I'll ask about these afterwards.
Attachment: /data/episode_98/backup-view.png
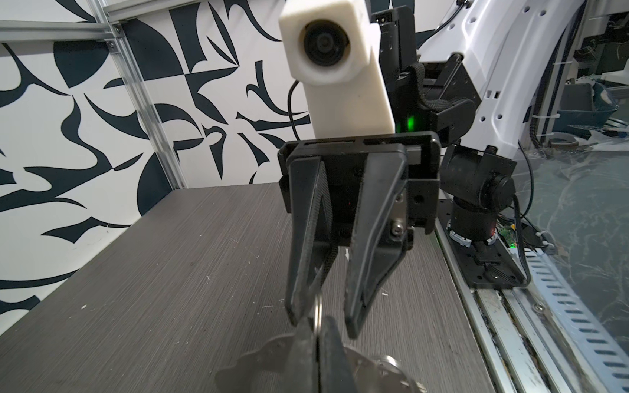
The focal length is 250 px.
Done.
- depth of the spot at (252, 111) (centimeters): 69.7
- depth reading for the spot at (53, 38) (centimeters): 50.0
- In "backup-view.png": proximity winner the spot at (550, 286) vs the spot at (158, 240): spot at (550, 286)
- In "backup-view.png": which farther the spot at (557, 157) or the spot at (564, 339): spot at (557, 157)
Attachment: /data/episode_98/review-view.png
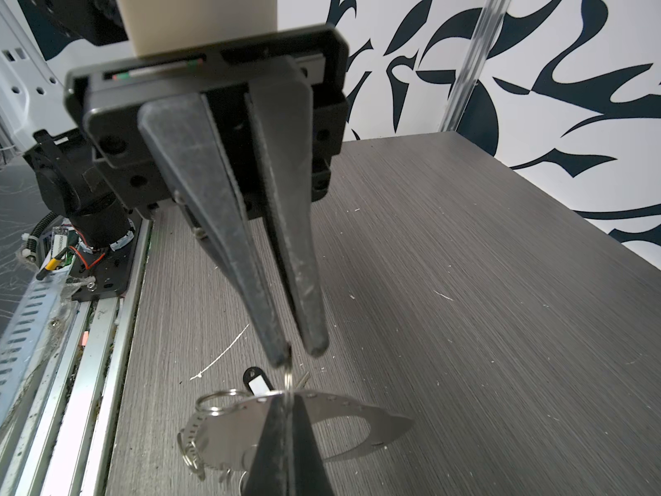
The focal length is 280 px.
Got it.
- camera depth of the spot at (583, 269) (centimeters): 45.1
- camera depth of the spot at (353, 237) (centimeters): 43.8
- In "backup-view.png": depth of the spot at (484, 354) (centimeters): 28.1
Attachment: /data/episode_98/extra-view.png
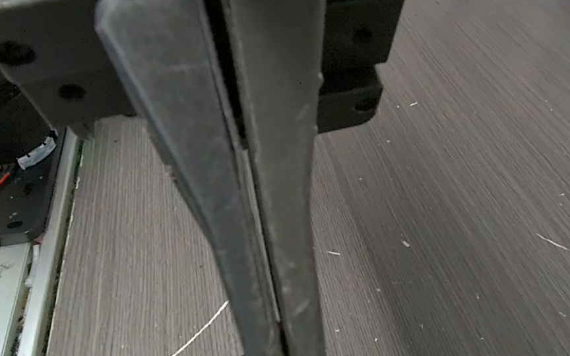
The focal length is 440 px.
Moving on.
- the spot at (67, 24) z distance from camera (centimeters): 9.1
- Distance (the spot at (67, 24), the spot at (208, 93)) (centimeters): 3.3
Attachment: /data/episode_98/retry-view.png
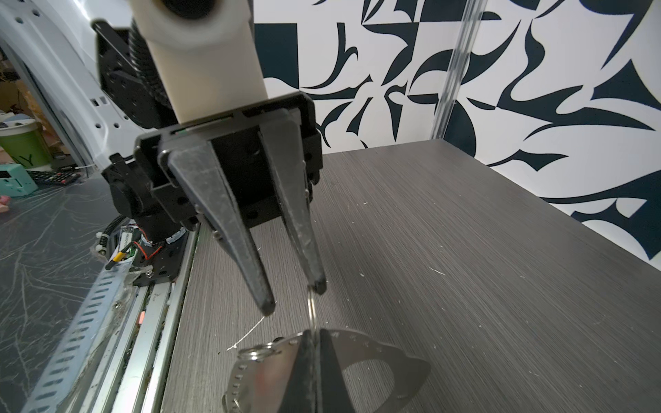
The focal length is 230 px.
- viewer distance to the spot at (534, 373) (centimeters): 25.2
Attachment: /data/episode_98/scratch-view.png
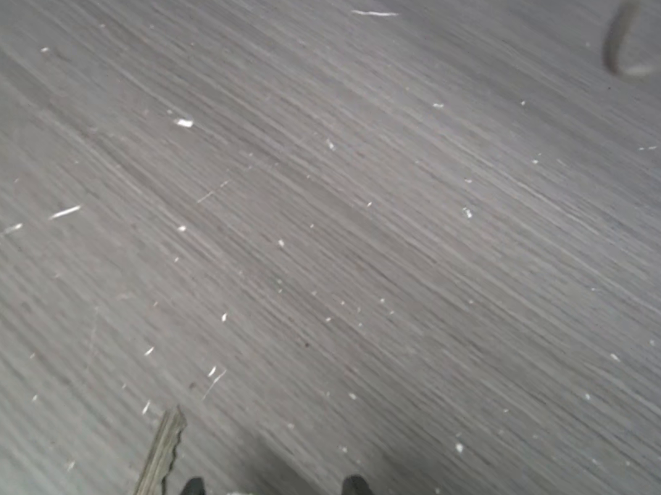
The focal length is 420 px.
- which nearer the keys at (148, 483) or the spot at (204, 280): keys at (148, 483)
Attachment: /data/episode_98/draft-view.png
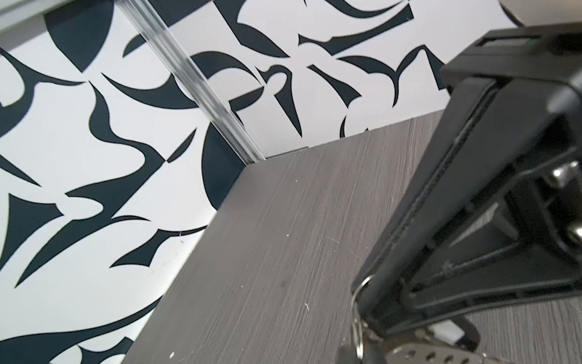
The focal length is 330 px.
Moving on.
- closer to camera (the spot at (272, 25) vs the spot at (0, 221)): spot at (0, 221)
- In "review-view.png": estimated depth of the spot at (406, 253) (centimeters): 42.9
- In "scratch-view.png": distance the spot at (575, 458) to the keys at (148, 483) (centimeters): 13.0
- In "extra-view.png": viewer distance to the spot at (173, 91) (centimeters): 8.4
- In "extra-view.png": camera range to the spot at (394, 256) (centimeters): 33.7
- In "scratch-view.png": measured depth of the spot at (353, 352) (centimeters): 13.8
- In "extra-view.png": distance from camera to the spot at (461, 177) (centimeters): 39.5
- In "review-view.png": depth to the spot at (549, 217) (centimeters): 54.0
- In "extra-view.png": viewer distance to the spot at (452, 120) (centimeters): 44.9
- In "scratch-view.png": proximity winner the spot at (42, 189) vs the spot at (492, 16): spot at (42, 189)
